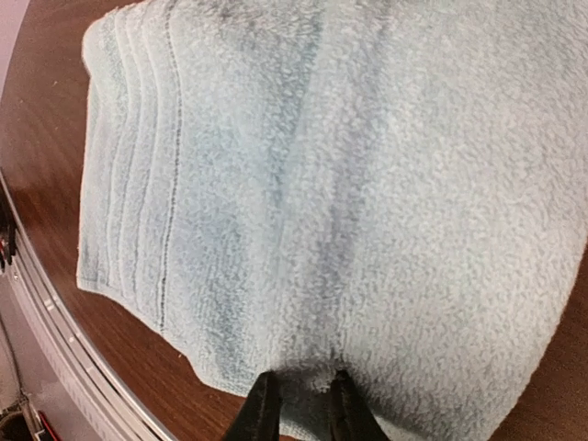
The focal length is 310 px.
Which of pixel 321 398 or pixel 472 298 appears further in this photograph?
pixel 321 398

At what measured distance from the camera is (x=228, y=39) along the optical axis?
0.09 m

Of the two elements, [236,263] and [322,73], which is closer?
[322,73]

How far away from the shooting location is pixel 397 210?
0.08m

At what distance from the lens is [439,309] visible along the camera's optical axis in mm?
74

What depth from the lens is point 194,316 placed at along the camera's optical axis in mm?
117

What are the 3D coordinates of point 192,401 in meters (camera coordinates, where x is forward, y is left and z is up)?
(0.138, 0.056, -0.096)

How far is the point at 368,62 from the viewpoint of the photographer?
0.249 feet

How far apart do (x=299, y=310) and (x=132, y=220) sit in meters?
0.09

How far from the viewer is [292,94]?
0.288ft

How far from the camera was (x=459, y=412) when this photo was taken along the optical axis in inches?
2.83

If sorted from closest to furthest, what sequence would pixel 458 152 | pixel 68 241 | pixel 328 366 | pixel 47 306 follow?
pixel 458 152, pixel 328 366, pixel 68 241, pixel 47 306

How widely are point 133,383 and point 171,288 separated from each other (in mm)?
105

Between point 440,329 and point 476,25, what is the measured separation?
0.266 feet

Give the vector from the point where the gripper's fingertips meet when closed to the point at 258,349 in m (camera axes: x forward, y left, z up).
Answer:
(0.010, 0.016, 0.009)

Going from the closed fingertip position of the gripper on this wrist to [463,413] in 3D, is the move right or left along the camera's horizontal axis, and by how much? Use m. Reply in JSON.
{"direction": "right", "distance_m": 0.048}

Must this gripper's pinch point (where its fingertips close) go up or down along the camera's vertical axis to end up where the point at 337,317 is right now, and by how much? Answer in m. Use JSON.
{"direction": "up", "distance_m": 0.026}

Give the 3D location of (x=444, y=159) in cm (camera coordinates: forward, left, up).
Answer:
(7.1, -3.6, 1.5)

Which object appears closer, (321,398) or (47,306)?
(321,398)

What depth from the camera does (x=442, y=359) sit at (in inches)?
2.89

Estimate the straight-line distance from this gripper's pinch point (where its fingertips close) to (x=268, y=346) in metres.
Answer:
0.02

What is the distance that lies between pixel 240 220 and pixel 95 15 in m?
0.21

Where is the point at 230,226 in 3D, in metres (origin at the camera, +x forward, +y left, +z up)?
(0.106, 0.024, -0.003)

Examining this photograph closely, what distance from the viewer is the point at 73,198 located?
178 mm

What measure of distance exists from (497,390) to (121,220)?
16.6 centimetres

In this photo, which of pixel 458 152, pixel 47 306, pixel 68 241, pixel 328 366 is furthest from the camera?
pixel 47 306
